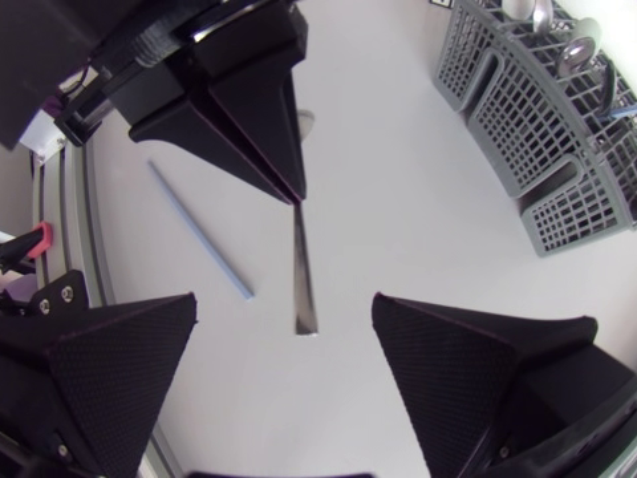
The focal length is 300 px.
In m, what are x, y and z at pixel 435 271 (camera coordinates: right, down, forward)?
(0.094, 0.027, 0.229)

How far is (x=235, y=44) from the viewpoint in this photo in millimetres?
71

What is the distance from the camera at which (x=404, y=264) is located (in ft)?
0.76

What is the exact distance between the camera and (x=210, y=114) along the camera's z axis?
0.305ft

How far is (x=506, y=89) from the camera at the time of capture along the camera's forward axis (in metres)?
0.18

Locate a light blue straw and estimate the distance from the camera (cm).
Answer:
(206,242), 24.0 cm

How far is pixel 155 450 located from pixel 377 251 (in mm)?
256

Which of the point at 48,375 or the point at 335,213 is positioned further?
the point at 335,213

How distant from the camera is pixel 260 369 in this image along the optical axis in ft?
0.71

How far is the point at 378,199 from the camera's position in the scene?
24.4cm

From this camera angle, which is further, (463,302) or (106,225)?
(106,225)

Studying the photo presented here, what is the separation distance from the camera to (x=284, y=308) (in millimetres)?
228

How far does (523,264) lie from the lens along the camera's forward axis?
0.736 ft

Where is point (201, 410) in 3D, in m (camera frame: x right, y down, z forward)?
(-0.094, 0.147, 0.210)

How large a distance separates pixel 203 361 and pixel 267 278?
8.9 centimetres

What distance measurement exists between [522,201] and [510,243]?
1.72 inches

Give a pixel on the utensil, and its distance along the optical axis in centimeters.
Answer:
(300, 274), 13.2 centimeters

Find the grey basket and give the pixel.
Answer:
(546, 146)

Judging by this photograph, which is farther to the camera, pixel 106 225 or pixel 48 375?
pixel 106 225

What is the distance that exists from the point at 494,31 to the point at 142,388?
27.3 centimetres
